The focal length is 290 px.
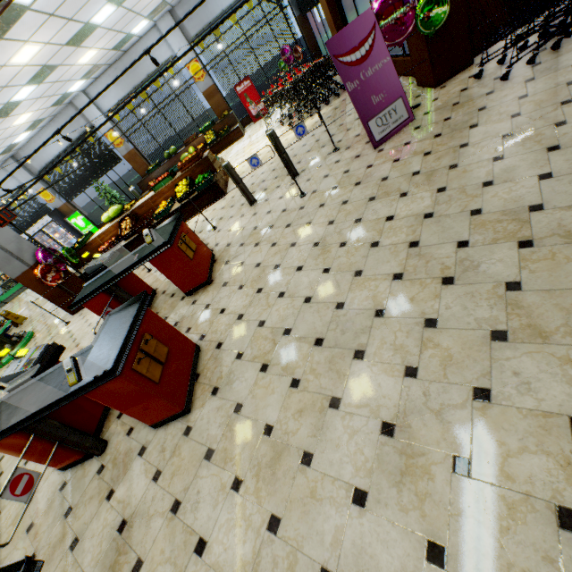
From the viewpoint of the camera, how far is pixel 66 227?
51.1ft

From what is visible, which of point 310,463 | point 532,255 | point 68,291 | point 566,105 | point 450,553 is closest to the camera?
point 450,553

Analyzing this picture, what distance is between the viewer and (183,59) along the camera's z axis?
1240 centimetres

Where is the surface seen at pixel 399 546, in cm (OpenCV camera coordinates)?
(60, 139, 152)

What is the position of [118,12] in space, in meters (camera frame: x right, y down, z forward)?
(-5.05, -8.23, 8.62)

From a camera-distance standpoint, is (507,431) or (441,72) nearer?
(507,431)

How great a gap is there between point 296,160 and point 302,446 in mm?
6176

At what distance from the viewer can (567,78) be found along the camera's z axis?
3.40 m

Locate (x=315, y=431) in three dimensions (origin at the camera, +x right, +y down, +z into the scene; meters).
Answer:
(0.22, 1.11, 2.18)

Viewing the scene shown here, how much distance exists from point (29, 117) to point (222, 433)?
14.9 meters

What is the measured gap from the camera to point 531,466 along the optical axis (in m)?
1.46

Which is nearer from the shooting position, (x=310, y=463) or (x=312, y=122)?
(x=310, y=463)

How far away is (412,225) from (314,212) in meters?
1.77

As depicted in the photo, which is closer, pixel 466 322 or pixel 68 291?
pixel 466 322

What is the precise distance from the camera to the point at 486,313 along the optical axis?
209 cm

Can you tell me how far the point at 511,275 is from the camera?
218 centimetres

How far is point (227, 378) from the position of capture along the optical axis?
3.07 metres

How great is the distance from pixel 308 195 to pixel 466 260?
124 inches

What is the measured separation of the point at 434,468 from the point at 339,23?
1107 centimetres

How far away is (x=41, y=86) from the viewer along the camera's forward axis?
9.37m

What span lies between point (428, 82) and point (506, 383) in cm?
581

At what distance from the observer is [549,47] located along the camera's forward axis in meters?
4.08

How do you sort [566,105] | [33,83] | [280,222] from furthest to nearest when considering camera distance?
[33,83], [280,222], [566,105]
